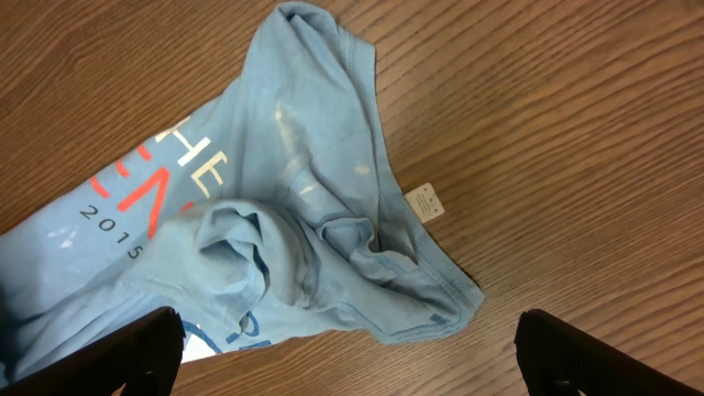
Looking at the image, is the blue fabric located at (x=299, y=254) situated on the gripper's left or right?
Left
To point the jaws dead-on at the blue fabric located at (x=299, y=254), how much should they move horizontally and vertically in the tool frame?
Left: 3.3 cm and down: 6.3 cm
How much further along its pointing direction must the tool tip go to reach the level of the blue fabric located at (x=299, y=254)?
12.8 cm
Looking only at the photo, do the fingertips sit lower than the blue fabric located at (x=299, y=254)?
Yes
